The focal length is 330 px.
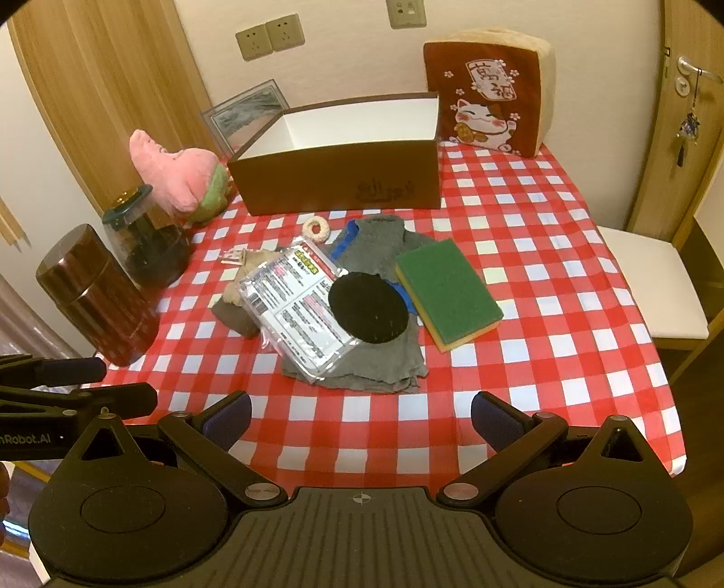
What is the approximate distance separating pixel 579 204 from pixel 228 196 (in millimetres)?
666

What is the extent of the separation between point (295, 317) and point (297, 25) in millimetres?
737

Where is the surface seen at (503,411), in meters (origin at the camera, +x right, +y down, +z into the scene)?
(0.050, 0.035, 0.108)

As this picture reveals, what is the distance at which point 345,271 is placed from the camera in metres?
0.375

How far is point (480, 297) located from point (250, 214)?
0.443 metres

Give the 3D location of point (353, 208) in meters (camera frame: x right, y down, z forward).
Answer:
(-0.012, -0.167, 0.522)

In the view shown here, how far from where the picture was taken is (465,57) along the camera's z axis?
45.5 cm

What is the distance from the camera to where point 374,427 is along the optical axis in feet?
0.986

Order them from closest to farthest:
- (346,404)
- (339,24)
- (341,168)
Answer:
(346,404) < (341,168) < (339,24)

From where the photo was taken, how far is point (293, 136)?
0.676 metres

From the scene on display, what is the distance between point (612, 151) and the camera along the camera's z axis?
71.3cm

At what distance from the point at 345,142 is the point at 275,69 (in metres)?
0.313

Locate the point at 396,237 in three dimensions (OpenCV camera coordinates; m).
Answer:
(0.041, -0.089, 0.392)

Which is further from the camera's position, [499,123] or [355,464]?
[499,123]

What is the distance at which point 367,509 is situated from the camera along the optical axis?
2.06 inches

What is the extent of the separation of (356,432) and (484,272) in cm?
24.3

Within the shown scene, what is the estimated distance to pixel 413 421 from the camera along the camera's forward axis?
29.6cm

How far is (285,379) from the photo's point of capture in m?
0.353

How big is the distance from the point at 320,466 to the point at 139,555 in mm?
268

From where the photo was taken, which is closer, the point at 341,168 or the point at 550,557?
the point at 550,557

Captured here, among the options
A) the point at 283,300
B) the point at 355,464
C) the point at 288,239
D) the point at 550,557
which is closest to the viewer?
the point at 550,557

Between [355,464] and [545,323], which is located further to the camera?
[545,323]

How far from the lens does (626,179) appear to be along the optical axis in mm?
767
